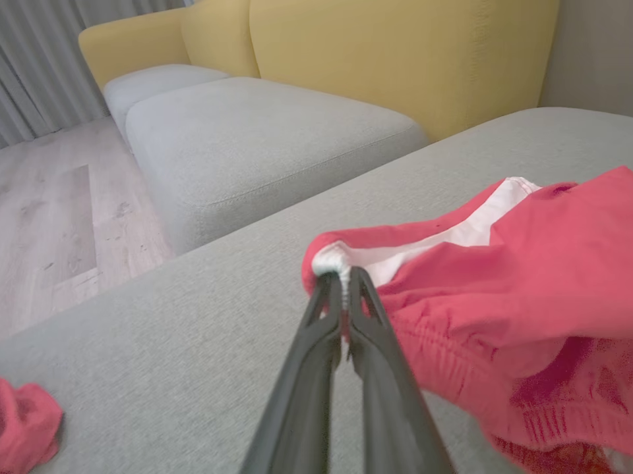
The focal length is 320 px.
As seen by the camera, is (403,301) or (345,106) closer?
(403,301)

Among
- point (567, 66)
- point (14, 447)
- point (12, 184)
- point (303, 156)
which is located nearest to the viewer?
point (14, 447)

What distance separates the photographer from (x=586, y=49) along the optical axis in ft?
2.24

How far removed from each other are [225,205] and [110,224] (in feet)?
3.27

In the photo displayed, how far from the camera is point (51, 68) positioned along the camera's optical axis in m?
2.73

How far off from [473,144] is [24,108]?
11.755 ft

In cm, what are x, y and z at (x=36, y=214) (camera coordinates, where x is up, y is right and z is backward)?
(10.1, -125.1, -150.1)

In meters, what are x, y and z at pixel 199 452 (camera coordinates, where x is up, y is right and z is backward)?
(-0.123, -0.067, -0.180)

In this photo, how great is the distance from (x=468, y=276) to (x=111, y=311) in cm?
31.4

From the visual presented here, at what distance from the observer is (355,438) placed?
0.17m

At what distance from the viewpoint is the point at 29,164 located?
220.6 centimetres

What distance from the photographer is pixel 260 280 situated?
290 mm

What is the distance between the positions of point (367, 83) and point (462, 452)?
91.7cm

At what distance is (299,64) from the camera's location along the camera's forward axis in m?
1.17

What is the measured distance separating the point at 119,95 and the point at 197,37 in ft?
2.11

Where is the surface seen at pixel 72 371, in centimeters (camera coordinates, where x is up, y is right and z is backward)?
(-10.4, -18.7, -25.1)

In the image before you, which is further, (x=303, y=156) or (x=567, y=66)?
(x=567, y=66)

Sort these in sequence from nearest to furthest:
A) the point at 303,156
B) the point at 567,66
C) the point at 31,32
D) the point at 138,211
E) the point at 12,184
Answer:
1. the point at 303,156
2. the point at 567,66
3. the point at 138,211
4. the point at 12,184
5. the point at 31,32

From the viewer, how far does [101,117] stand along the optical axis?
303.3cm

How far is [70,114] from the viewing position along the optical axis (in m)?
2.91

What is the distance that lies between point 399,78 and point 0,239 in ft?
5.37

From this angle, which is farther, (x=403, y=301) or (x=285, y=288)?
(x=285, y=288)

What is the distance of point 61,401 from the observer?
0.23 meters
